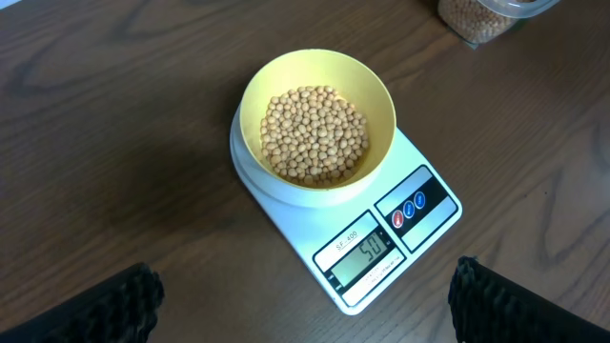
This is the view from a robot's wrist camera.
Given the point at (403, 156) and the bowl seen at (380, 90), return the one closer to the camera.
The bowl seen at (380, 90), by the look of it.
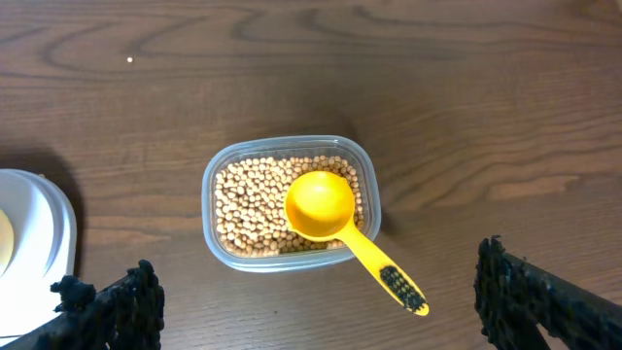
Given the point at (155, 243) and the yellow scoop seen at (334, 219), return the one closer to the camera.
The yellow scoop seen at (334, 219), by the look of it.
